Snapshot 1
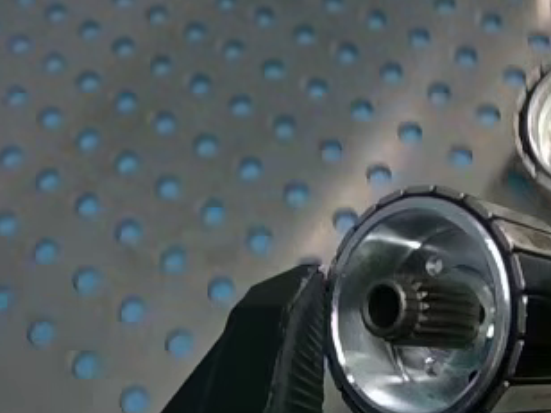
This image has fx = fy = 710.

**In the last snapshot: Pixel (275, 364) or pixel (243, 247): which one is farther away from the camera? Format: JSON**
{"answer": "pixel (243, 247)"}

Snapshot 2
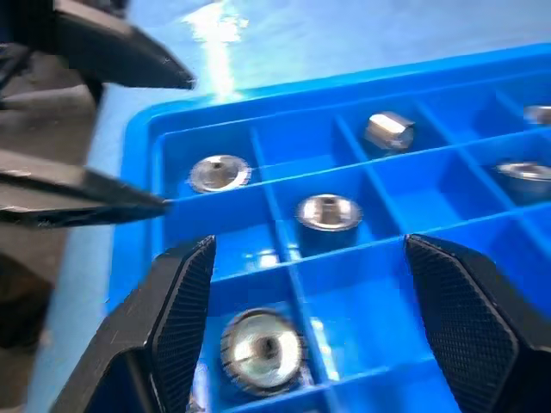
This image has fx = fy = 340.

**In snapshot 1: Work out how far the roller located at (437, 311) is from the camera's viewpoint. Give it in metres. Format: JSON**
{"answer_m": 0.094}

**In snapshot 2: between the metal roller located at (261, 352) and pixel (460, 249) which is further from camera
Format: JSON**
{"answer": "metal roller located at (261, 352)"}

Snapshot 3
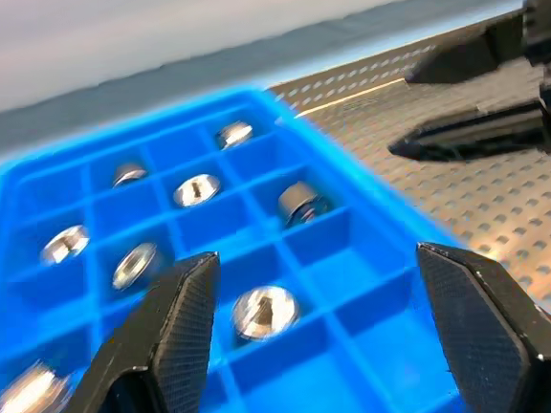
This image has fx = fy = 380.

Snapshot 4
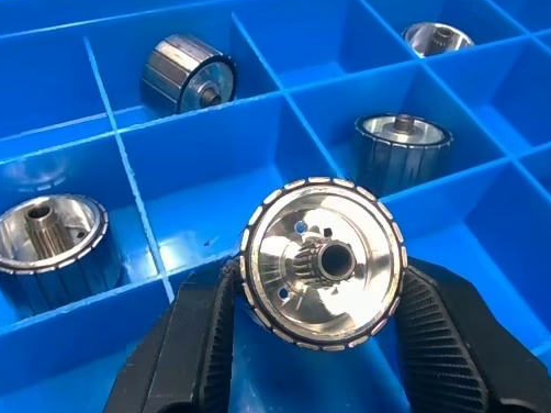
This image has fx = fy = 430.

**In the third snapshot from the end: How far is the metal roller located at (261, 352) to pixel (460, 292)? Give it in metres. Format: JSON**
{"answer_m": 0.091}

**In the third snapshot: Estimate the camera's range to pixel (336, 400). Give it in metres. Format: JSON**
{"answer_m": 0.173}

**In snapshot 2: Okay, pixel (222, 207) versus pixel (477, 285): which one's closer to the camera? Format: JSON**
{"answer": "pixel (477, 285)"}

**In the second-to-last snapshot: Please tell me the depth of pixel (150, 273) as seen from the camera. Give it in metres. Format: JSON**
{"answer_m": 0.224}

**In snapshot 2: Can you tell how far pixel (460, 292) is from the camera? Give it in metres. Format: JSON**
{"answer_m": 0.075}

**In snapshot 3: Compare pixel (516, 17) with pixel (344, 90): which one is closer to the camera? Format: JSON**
{"answer": "pixel (516, 17)"}

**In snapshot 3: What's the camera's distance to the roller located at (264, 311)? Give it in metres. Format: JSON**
{"answer_m": 0.199}

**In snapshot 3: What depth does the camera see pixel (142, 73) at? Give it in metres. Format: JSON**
{"answer_m": 0.556}

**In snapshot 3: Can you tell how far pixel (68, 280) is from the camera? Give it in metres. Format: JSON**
{"answer_m": 0.228}

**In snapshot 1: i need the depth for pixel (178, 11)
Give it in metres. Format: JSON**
{"answer_m": 0.230}

